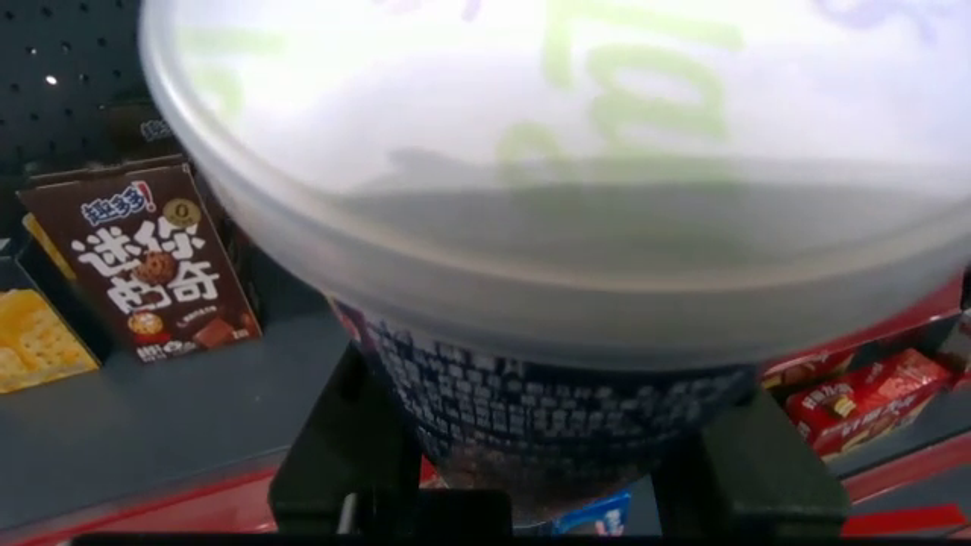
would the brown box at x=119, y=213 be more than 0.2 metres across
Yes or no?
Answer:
No
